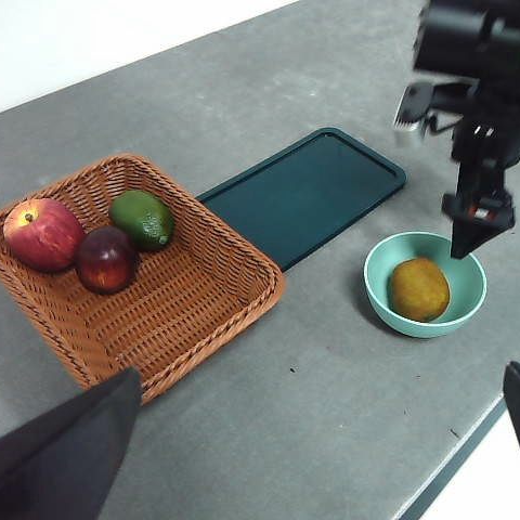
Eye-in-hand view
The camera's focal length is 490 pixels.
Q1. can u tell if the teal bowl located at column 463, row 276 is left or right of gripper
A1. right

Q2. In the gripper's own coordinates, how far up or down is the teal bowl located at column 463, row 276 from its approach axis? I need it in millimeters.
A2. down 127

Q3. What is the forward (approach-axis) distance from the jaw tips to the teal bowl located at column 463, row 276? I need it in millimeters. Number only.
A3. 375

